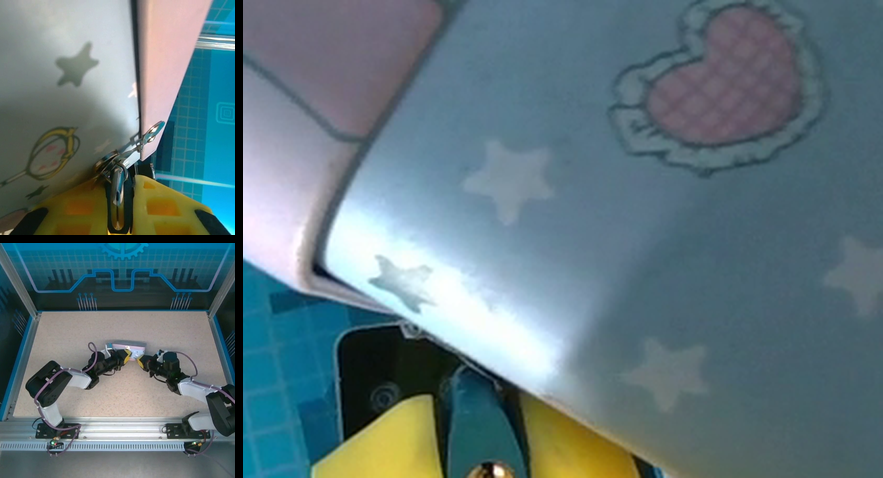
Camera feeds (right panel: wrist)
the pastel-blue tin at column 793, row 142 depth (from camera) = 62 millimeters.
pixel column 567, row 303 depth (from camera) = 64 millimeters.
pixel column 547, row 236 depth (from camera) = 63 millimeters.
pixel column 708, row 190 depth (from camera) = 62 millimeters.
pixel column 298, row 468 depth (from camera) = 754 millimeters.
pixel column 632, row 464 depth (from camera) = 146 millimeters.
